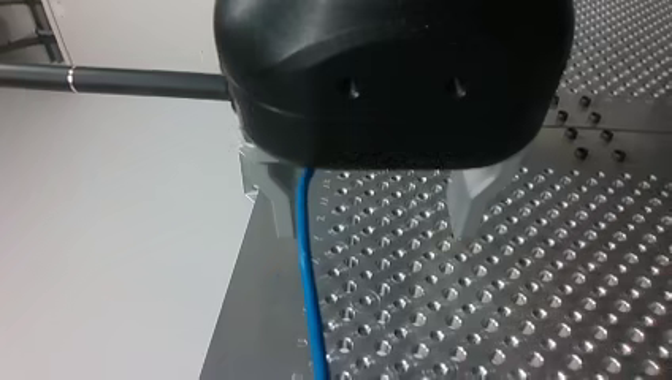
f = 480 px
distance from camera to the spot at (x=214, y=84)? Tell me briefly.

Looks like 0.540 m.

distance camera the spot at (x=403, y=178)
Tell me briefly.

Roughly 0.370 m.

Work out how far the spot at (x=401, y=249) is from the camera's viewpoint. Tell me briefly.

About 0.314 m.

